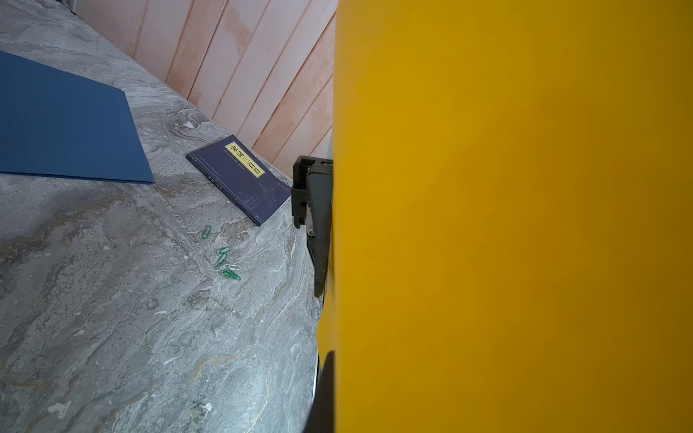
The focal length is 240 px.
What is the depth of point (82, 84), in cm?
39.4
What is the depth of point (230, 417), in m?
0.28
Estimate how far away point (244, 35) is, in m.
0.54
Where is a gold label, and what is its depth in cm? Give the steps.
Pixel: (244, 160)
Edge pixels: (229, 144), (261, 174)
Size in pixels = sqrt((261 - 229)^2 + (174 - 144)^2) = 44 px
Actual size ≈ 9.1 cm
Distance from the camera = focal length * actual size / size in pixels = 240 * 9.1 / 44 = 49.6 cm
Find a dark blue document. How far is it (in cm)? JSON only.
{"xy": [68, 124], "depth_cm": 34.3}
